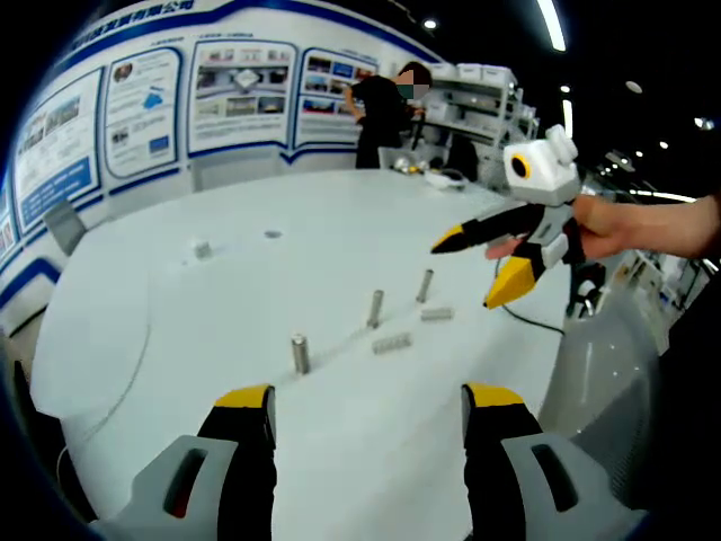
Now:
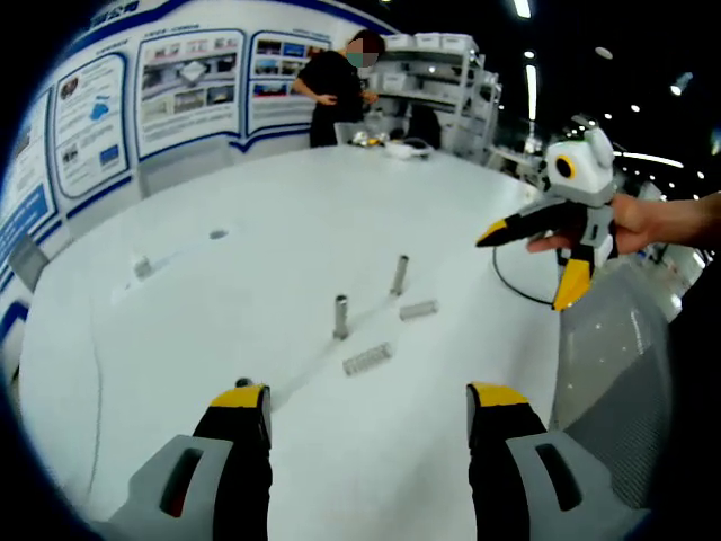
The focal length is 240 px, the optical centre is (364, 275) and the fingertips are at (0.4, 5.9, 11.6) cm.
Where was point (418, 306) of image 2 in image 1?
[437, 311]
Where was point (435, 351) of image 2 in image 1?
[446, 346]
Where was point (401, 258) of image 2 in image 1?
[427, 271]
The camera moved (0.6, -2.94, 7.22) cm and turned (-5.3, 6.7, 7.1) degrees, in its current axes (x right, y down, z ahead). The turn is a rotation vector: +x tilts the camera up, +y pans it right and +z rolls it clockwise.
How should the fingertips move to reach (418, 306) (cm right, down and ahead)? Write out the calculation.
Match in image 1: (437, 311)
Lens distortion: small
Corrected for the turn = (437, 311) rotated by (5.3, -6.7, -7.1) degrees = (409, 281)
Disparity in y = 281 - 306 = -25 px
Pixels from centre = 281 - 275 = 6 px
Depth = (focal length * move down - pixels from centre * move ahead) / disparity = (240 * (-2.94) - 6 * 7.22) / (-25) = (-705.6 - 43.32) / (-25) = -748.92 / (-25) = 30.0 cm
Right of the camera: about 6.9 cm
Down from the camera: about 3.8 cm
From the fingertips = (right, down, depth) - fingertips = (6.9, 3.8, 30.0) - (0.4, 5.9, 11.6) = (6.5, -2.1, 18.4) cm
Is that point where the fingertips would close? no
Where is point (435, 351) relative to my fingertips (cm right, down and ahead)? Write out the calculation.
Match in image 1: (446, 346)
Lens distortion: small
Corrected for the turn = (446, 346) rotated by (5.3, -6.7, -7.1) degrees = (421, 312)
Disparity in y = 312 - 351 = -39 px
Pixels from centre = 312 - 275 = 37 px
Depth = (focal length * move down - pixels from centre * move ahead) / disparity = (240 * (-2.94) - 37 * 7.22) / (-39) = (-705.6 - 267.14) / (-39) = -972.74 / (-39) = 24.9 cm
Right of the camera: about 7.9 cm
Down from the camera: about 8.3 cm
From the fingertips = (right, down, depth) - fingertips = (7.9, 8.3, 24.9) - (0.4, 5.9, 11.6) = (7.5, 2.4, 13.3) cm
Is that point where the fingertips would close? no
